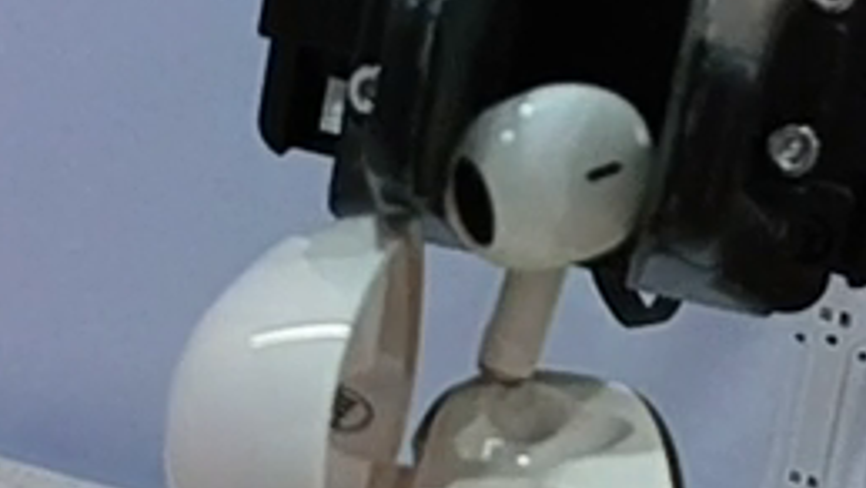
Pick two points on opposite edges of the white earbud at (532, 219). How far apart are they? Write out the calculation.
Physical span ~ 1.4 cm
Endpoints: (455, 165), (589, 260)
Span in pixels = sqrt((589 - 455)**2 + (260 - 165)**2) = 164 px
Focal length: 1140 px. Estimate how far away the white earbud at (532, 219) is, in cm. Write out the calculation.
Depth = focal length * physical span / span in pixels = 1140 * 1.4 / 164 = 9.7 cm
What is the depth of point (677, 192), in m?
0.09
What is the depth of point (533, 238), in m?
0.09
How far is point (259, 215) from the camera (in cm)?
86.8
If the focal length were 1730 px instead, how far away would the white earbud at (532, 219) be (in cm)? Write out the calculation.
Depth = focal length * physical span / span in pixels = 1730 * 1.4 / 164 = 14.8 cm
